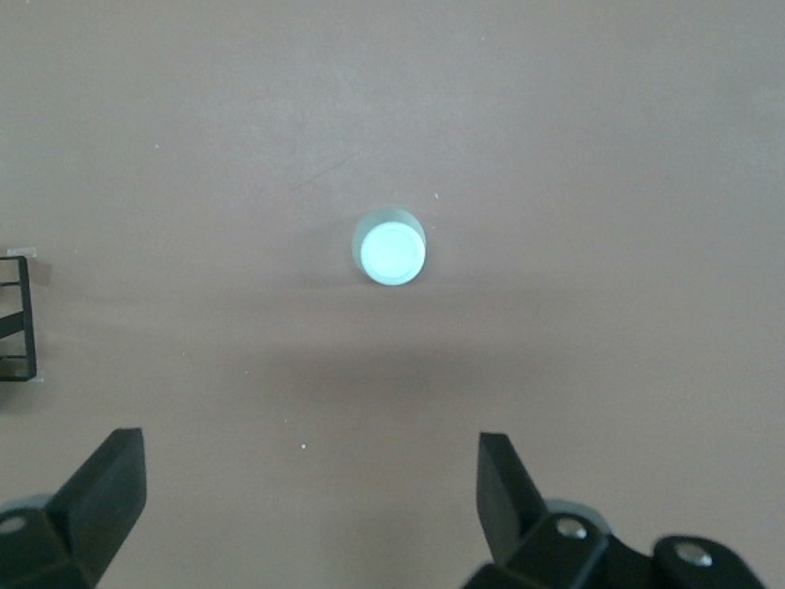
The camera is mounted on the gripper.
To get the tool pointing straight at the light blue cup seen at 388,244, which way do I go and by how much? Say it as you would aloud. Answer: four centimetres right, two centimetres up
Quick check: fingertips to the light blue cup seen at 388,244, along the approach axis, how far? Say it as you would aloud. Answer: thirty-three centimetres
